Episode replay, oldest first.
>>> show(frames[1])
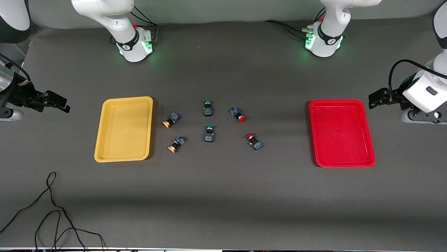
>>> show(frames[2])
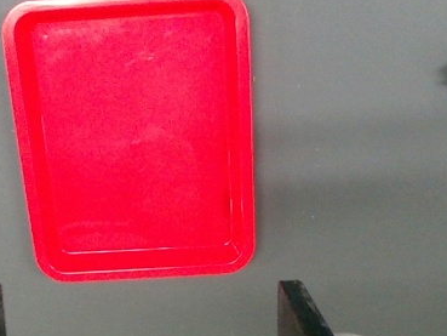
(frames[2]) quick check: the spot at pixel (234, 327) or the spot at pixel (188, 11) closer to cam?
spot at pixel (188, 11)

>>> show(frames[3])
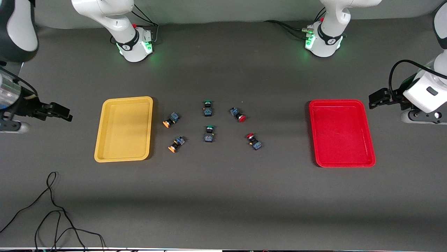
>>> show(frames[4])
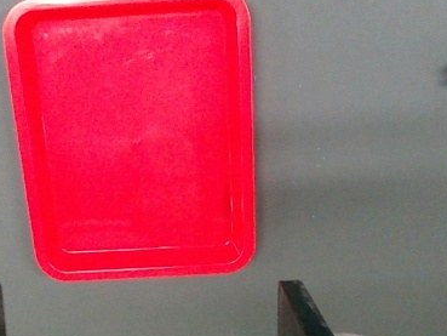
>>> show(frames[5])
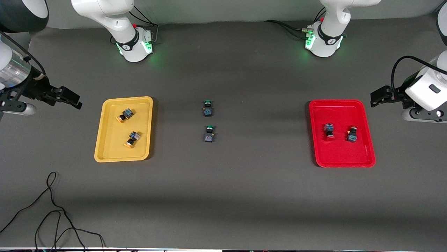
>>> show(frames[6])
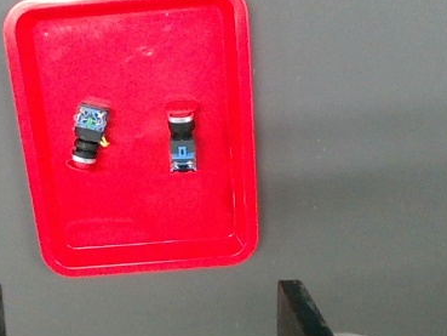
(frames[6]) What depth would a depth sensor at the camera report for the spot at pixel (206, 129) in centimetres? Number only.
56.2

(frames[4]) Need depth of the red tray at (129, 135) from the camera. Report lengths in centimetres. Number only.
54.8

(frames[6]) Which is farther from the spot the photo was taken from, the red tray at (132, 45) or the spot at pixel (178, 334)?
spot at pixel (178, 334)

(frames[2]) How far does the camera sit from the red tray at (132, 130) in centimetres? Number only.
54.7

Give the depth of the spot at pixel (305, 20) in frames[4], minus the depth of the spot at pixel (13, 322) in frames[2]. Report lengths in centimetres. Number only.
-8.4

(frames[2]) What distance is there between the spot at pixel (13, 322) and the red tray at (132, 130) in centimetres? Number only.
30.9

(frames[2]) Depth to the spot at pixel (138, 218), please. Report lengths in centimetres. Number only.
58.2

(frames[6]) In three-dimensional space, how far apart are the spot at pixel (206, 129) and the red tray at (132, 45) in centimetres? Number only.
13.1

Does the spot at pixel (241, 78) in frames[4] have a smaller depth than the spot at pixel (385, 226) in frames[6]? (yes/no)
yes

